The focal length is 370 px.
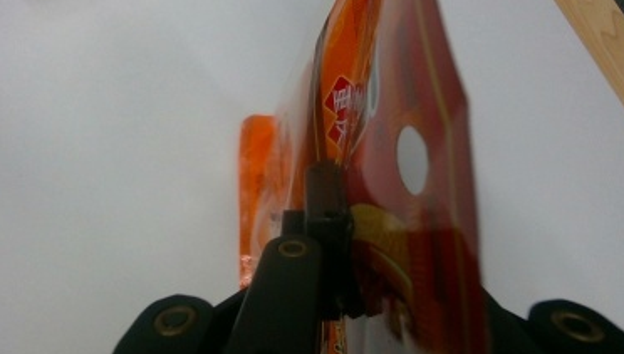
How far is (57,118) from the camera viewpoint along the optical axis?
0.809 feet

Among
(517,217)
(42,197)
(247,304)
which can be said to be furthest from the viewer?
(517,217)

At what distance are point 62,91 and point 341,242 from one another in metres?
0.26

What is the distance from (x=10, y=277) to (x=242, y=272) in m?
0.15

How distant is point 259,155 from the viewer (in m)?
0.26

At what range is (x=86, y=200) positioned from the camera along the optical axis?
0.804 ft

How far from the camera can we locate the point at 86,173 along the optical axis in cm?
24.6

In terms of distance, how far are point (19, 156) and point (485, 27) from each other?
0.36 metres

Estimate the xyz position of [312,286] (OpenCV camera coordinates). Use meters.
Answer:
(0.000, 0.019, 0.064)

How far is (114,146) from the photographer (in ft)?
0.82

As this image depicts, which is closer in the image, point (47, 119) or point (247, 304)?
point (247, 304)

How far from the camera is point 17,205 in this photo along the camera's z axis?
0.24m

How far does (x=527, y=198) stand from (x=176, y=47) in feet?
0.95

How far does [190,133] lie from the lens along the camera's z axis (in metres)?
0.26

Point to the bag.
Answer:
(390, 141)

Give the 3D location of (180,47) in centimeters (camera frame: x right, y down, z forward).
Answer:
(-9.6, -9.4, 26.1)

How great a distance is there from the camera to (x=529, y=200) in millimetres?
286

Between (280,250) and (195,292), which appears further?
(195,292)
